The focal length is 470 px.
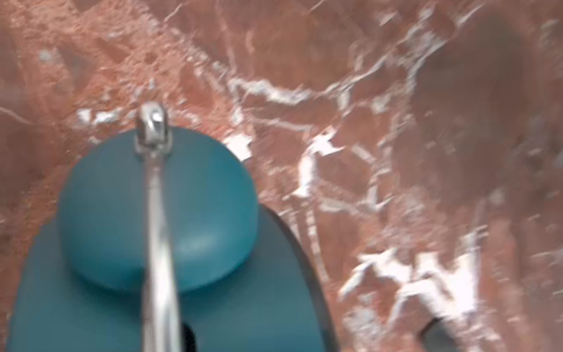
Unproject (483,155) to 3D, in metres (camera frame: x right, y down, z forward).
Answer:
(0.114, -0.013, 0.311)

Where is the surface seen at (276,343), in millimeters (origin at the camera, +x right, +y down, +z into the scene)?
(-2, 25, 80)

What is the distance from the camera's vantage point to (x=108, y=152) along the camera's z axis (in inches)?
3.29

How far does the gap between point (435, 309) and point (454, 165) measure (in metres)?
0.08

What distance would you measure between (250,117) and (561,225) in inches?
8.24

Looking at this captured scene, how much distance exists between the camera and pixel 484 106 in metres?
0.33

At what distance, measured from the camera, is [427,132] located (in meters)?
0.29

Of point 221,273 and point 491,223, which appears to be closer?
point 221,273

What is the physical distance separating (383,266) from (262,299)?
0.18 meters

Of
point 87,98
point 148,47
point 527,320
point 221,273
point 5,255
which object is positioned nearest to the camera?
point 221,273

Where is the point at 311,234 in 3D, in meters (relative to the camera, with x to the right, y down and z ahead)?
(0.012, 0.025, 0.235)

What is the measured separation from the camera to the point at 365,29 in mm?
290

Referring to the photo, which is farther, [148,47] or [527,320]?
[527,320]

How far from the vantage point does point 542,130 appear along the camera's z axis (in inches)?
13.64

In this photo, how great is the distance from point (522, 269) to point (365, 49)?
5.66 inches

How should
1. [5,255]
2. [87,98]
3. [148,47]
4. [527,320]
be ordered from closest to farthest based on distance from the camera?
[5,255]
[87,98]
[148,47]
[527,320]

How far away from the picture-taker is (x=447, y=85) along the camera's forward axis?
12.32 inches

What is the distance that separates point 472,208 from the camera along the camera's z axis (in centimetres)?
29.4

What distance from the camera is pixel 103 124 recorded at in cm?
19.3

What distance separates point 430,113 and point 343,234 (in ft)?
0.32

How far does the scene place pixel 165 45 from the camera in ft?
0.72

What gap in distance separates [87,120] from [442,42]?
23.3 centimetres

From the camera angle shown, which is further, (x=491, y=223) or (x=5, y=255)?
(x=491, y=223)
